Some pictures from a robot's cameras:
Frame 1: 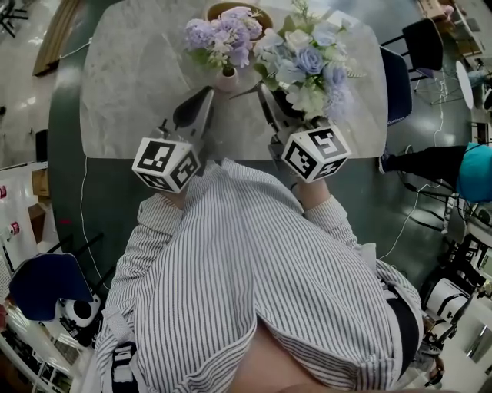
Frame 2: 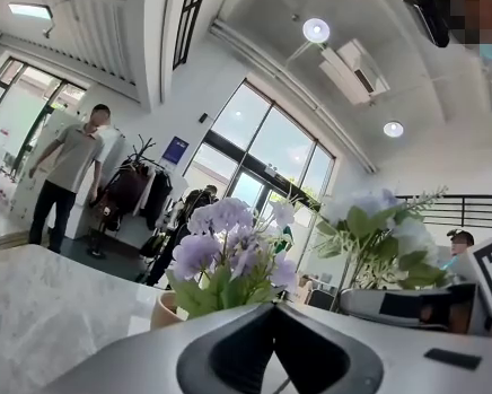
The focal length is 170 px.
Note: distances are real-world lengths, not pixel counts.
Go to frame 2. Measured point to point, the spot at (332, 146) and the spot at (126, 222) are 5.43m apart.
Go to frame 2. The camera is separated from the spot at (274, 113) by 4.32m.
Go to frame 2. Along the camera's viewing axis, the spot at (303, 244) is 4.50m out.
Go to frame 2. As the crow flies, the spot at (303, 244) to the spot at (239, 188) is 2.46m.
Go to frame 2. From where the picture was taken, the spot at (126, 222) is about 2.55m away.
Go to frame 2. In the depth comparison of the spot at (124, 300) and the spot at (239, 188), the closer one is the spot at (124, 300).
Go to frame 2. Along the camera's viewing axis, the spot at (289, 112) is 4.40m out.
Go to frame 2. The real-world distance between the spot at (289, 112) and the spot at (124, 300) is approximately 5.03m.
